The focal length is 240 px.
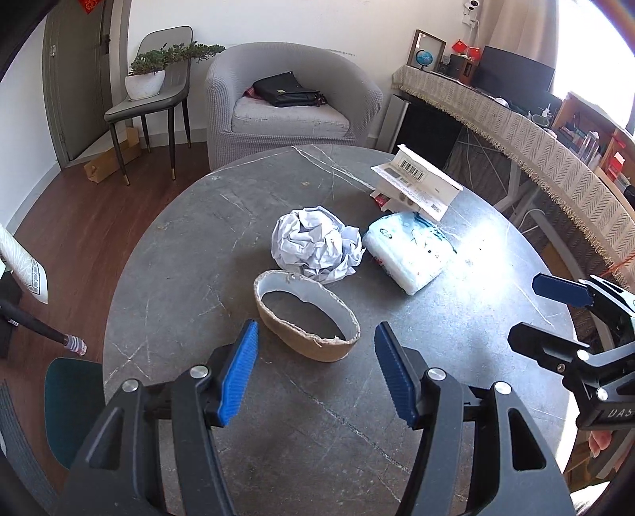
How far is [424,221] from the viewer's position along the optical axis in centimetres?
19.5

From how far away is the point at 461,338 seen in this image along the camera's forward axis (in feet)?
0.48

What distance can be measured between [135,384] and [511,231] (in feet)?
1.38

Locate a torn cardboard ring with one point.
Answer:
[308,316]

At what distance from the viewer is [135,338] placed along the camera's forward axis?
0.360 feet

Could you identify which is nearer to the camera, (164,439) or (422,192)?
(164,439)

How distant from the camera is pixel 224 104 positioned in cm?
70.4

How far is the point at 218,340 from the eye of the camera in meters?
0.12

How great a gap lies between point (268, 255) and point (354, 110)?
0.96 meters

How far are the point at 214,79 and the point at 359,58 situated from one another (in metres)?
0.99

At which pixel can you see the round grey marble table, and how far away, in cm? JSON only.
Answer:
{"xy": [199, 246], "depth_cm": 16.2}

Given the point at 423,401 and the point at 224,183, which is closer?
the point at 423,401

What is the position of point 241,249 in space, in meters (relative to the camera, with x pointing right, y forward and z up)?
(-0.052, 0.167, 0.009)

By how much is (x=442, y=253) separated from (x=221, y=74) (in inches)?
35.84

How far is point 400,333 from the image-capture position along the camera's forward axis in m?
0.14

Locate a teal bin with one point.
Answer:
[70, 401]

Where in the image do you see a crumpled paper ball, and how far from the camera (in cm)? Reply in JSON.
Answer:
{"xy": [318, 244], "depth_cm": 13.4}

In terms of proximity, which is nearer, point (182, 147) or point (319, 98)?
point (319, 98)

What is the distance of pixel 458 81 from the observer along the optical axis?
0.77m

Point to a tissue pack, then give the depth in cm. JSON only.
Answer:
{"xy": [409, 250], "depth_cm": 16.2}

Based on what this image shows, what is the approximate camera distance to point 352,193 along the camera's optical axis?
23.5 centimetres

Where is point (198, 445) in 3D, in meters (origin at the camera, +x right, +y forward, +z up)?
(-0.030, 0.044, -0.047)

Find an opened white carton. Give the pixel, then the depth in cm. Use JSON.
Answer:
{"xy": [417, 185], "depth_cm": 21.0}
